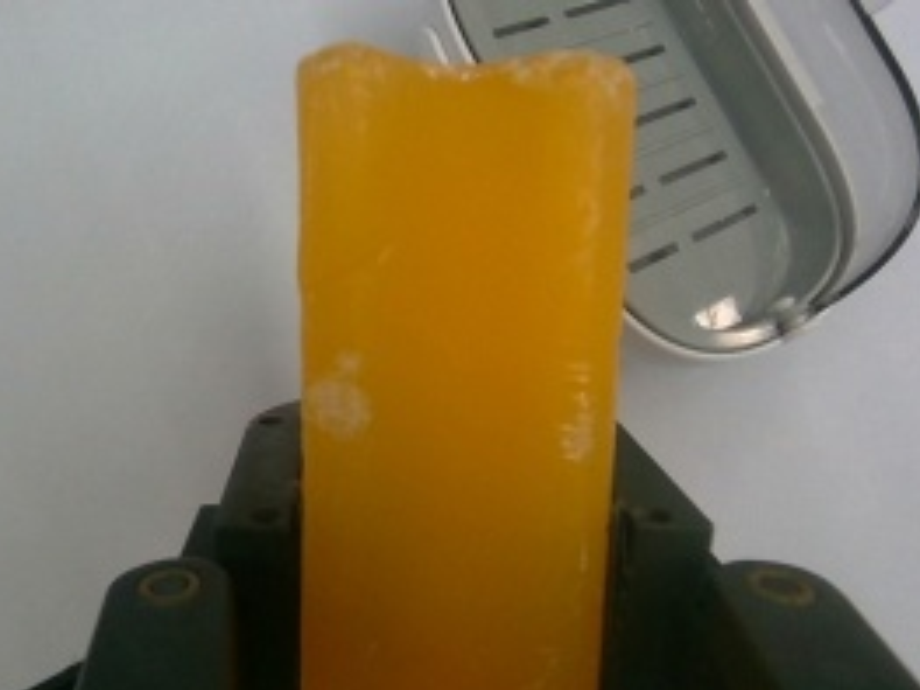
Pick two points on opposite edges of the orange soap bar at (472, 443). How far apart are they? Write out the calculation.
Actual span ~ 2.9 cm
Endpoints: (306, 443), (610, 443)
Span in the image = 610 - 306 = 304 px
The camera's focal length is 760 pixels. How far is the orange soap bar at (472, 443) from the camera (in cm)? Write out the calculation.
Distance from the camera = focal length * actual span / span in the image = 760 * 2.9 / 304 = 7.2 cm
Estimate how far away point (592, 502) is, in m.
0.07
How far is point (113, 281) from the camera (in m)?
0.21
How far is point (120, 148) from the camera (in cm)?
21.5
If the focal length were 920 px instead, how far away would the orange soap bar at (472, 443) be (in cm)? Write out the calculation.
Distance from the camera = focal length * actual span / span in the image = 920 * 2.9 / 304 = 8.8 cm
